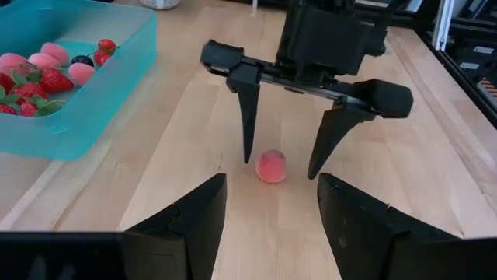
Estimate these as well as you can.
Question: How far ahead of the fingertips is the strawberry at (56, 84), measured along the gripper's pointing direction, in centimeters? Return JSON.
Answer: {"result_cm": 22}

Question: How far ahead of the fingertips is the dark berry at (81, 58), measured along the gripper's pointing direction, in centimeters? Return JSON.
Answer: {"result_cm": 27}

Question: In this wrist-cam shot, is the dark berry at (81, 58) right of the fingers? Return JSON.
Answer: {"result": false}

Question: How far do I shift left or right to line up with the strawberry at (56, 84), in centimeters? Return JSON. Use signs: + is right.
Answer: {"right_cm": -26}

